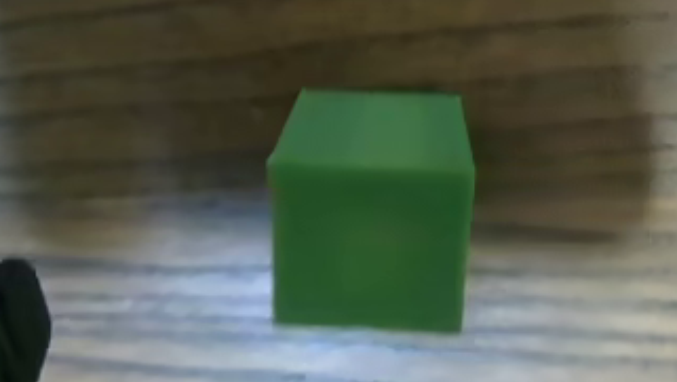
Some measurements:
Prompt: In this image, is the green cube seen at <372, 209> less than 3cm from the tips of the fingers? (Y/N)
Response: Y

